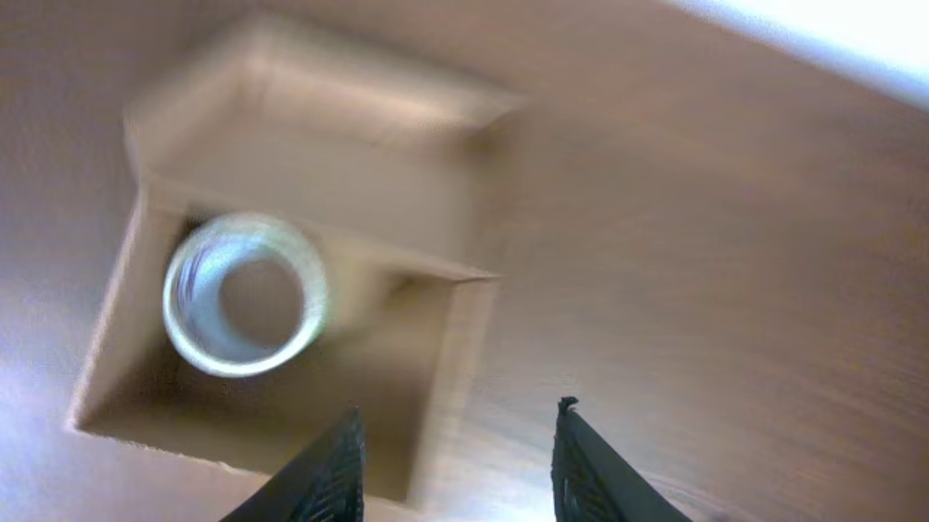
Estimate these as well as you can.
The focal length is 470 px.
What does the box at 311,129 measure across?

The box at 311,129: about 247 millimetres.

what depth is the box at 311,129 at

Somewhere near 377 millimetres.

